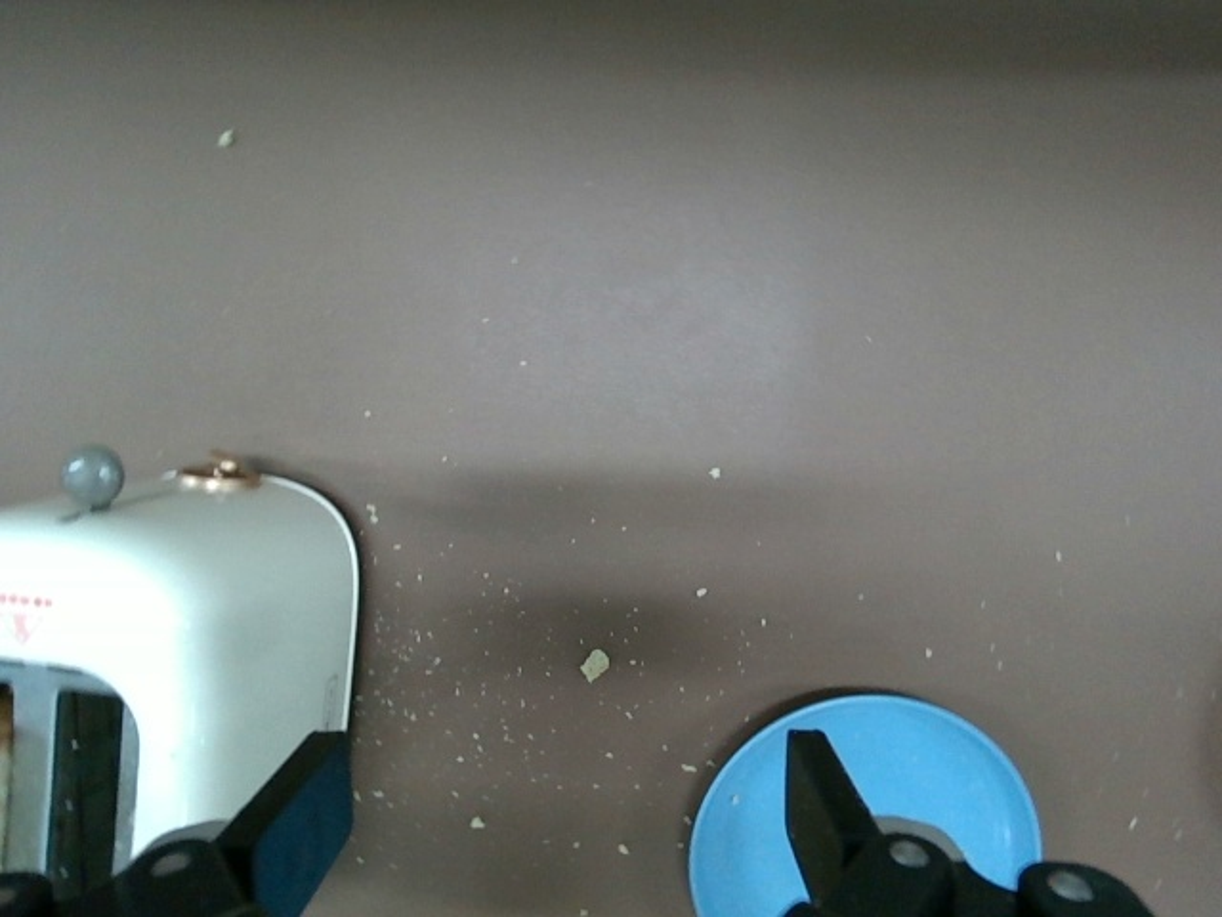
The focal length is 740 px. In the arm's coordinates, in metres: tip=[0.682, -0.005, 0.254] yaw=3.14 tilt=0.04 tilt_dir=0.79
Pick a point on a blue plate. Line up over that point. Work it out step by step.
Blue plate: at (919, 763)
Where the gripper would land: (613, 521)
Offset right in the picture ≈ 0.174 m
Offset up in the picture ≈ -0.144 m
Picture right, in the arm's axes = (cos(yaw), sin(yaw)) = (cos(3.14), sin(3.14)) = (-1.000, 0.002)
Picture up, in the arm's axes = (-sin(yaw), cos(yaw)) = (-0.002, -1.000)
Move = offset right × picture right + offset up × picture up = 0.174 × (-1.000, 0.002) + (-0.144) × (-0.002, -1.000) = (-0.174, 0.144) m
Goal = tip + move = (0.682, -0.005) + (-0.174, 0.144) = (0.508, 0.139) m
Length of the move = √((-0.174)² + 0.144²) = 0.226 m
Already lined up (within 0.02 m)? 0.226 ≥ 0.02, so no
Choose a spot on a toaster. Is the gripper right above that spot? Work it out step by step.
Toaster: at (180, 606)
Where the gripper would land: (613, 521)
Offset right in the picture ≈ -0.155 m
Offset up in the picture ≈ 0.001 m
Picture right, in the arm's axes = (cos(yaw), sin(yaw)) = (cos(3.14), sin(3.14)) = (-1.000, 0.002)
Picture up, in the arm's axes = (-sin(yaw), cos(yaw)) = (-0.002, -1.000)
Move = offset right × picture right + offset up × picture up = -0.155 × (-1.000, 0.002) + 0.001 × (-0.002, -1.000) = (0.155, -0.001) m
Goal = tip + move = (0.682, -0.005) + (0.155, -0.001) = (0.837, -0.006) m
Length of the move = √(0.155² + (-0.001)²) = 0.155 m
Lined up (within 0.02 m)? 0.155 ≥ 0.02, so no
